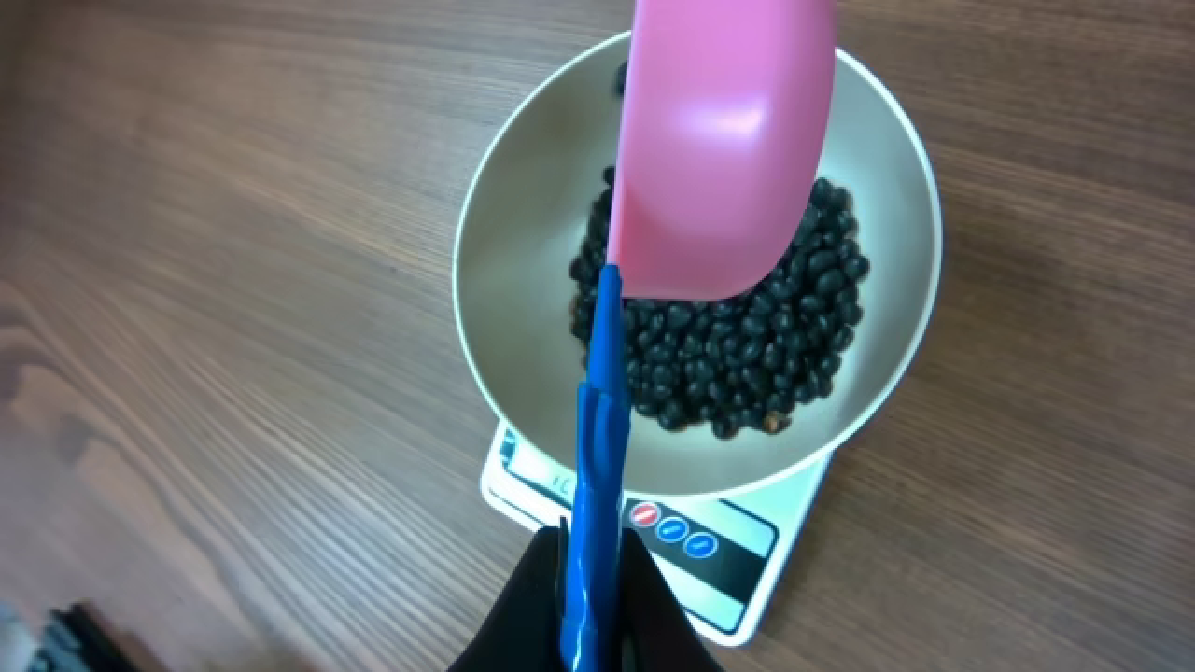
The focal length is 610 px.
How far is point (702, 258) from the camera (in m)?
0.119
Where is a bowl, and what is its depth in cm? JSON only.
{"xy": [536, 185], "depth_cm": 25.6}
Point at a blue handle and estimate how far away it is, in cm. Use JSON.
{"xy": [604, 394], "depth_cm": 8.4}
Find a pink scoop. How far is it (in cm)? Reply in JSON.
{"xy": [732, 58], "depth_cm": 10.8}
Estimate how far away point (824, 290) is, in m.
0.231
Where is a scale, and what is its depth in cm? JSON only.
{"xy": [719, 542], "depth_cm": 26.6}
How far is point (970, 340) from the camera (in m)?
0.255
